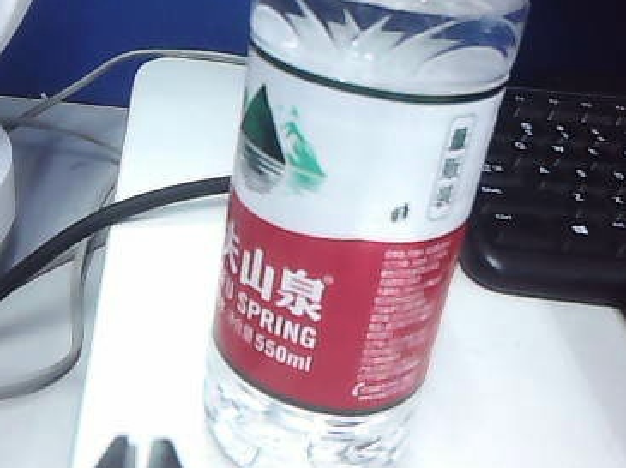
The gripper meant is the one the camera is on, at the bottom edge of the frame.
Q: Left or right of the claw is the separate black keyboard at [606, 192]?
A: right
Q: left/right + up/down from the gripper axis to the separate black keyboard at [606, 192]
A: right by 18.2 centimeters and down by 11.5 centimeters
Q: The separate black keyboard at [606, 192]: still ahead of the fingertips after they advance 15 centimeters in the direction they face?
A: yep
